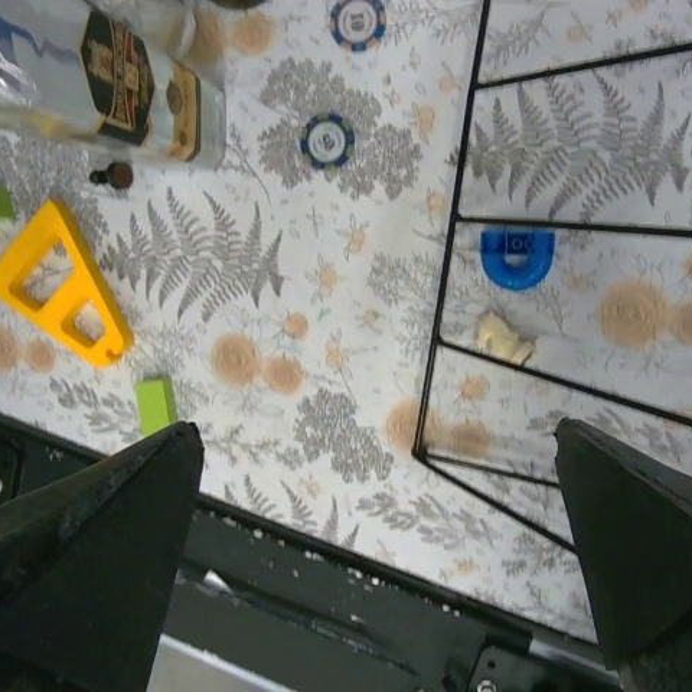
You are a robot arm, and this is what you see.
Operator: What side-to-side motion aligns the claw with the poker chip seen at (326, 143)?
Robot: Close to 3.8 cm to the left.
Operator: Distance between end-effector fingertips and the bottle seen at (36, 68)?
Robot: Roughly 24.9 cm.
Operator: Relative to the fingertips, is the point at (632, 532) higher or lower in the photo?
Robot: In the photo, the point at (632, 532) appears lower than the fingertips.
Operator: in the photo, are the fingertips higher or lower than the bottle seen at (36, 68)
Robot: In the photo, the fingertips appear lower than the bottle seen at (36, 68).
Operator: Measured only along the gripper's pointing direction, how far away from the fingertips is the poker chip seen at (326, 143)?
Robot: Roughly 31.8 cm ahead of the tips.
